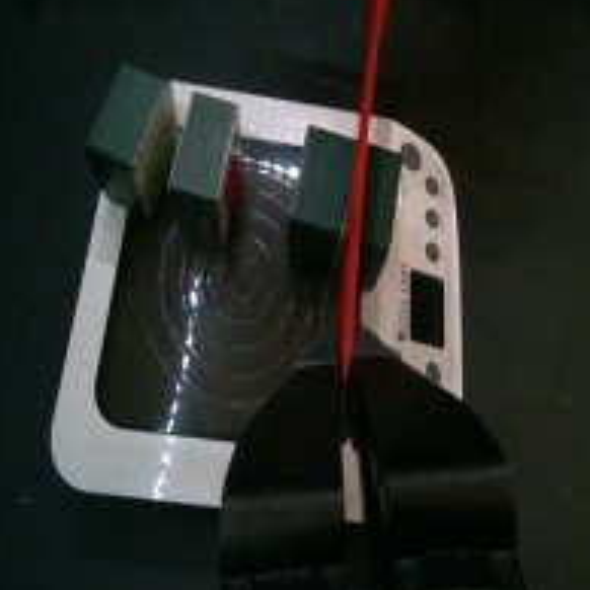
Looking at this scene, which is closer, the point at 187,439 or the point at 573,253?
the point at 187,439

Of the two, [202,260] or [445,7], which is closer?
[202,260]

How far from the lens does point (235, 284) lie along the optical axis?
235mm

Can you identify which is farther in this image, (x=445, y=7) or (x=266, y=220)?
(x=445, y=7)

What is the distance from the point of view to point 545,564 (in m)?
0.23

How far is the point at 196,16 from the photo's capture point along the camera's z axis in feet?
0.95

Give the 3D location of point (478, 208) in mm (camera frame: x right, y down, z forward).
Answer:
(108, -38, 273)

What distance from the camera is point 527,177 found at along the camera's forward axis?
28.1cm

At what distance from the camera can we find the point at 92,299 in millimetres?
222

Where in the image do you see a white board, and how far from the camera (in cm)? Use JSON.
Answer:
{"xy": [229, 336], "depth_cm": 22.9}

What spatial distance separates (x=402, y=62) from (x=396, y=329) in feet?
0.46

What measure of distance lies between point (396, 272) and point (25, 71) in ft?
0.72

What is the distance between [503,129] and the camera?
0.947 ft

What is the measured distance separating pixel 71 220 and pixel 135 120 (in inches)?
2.62

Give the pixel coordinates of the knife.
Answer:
[357,208]

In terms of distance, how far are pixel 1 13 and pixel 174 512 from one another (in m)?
0.23

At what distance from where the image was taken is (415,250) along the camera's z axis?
0.24 m

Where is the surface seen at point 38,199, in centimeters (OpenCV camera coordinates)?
(-13.2, -3.7, 25.4)

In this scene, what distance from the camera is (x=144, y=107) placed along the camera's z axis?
21.4 cm
